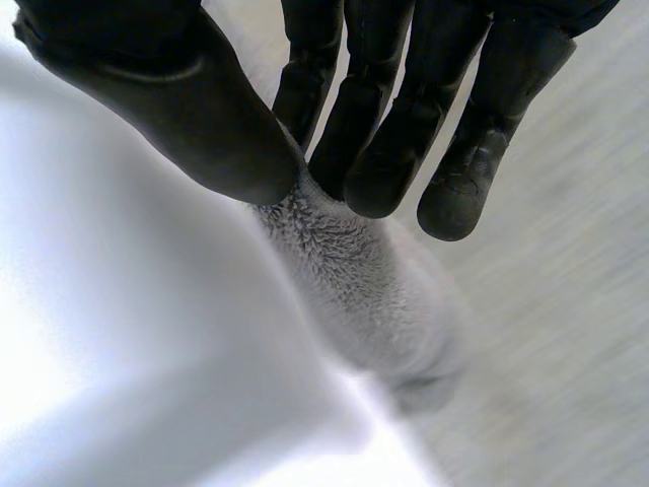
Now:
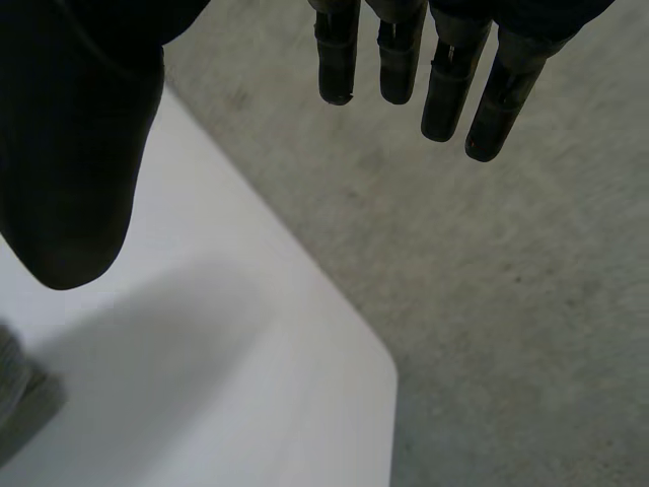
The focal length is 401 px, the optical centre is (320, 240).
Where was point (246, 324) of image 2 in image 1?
out of view
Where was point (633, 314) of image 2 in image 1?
out of view
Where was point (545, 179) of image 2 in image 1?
out of view
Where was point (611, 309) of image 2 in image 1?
out of view
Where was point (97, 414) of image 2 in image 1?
out of view
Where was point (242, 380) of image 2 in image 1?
out of view
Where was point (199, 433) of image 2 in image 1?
out of view
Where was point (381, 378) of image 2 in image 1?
out of view
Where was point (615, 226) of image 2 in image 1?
out of view
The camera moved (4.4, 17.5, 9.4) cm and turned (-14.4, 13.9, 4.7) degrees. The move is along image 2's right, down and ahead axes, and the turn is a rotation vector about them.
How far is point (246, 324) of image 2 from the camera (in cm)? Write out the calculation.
Match in image 1: out of view, so can't triangulate
Estimated depth ~ 37.6 cm
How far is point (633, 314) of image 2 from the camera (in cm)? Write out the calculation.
Match in image 1: out of view, so can't triangulate
Estimated depth ~ 52.0 cm
